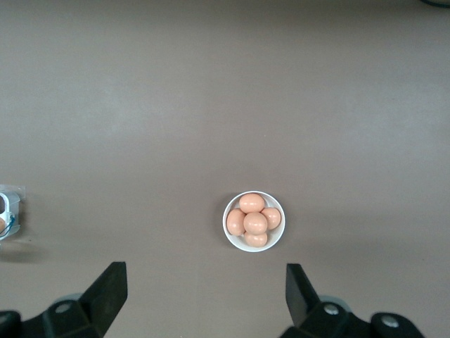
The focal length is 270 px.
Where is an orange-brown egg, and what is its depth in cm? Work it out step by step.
Location: (272, 214)
Edges: (268, 207), (276, 227)
Size in the image = √((276 − 268)² + (227 − 207)²) = 22 px
Real size ≈ 4.0 cm
Distance = focal length × real size / size in the image = 270 × 4.0 / 22 = 49.1 cm
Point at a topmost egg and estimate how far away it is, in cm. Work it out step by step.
Location: (250, 202)
Edges: (239, 203), (264, 203)
Size in the image = 264 − 239 = 25 px
Real size ≈ 4.8 cm
Distance = focal length × real size / size in the image = 270 × 4.8 / 25 = 51.8 cm
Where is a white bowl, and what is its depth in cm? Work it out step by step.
Location: (274, 235)
Edges: (223, 221), (285, 221)
Size in the image = 285 − 223 = 62 px
Real size ≈ 12.0 cm
Distance = focal length × real size / size in the image = 270 × 12.0 / 62 = 52.3 cm
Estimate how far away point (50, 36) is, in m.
0.548
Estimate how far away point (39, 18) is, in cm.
54.6
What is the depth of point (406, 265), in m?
0.566
